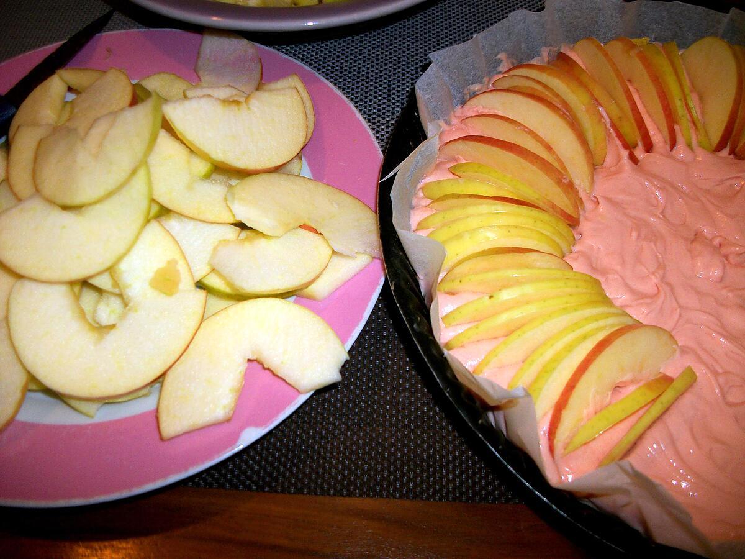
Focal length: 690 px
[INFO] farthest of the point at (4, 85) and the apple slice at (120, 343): The point at (4, 85).
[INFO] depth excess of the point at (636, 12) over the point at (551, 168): 0.064 metres.
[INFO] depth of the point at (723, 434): 0.246 metres.
